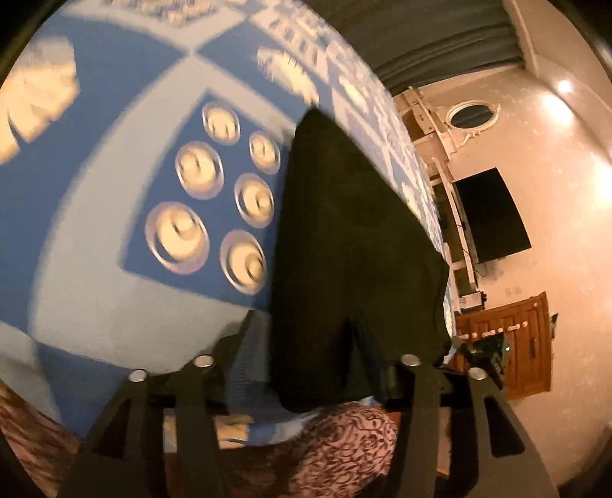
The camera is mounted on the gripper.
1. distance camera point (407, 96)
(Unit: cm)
228.5
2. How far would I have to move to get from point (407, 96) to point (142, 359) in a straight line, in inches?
131.4
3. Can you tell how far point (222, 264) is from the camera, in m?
0.129
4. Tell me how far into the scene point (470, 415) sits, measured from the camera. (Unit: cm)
4.8
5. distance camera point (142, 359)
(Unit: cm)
7.9
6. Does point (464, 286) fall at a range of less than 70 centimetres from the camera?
no
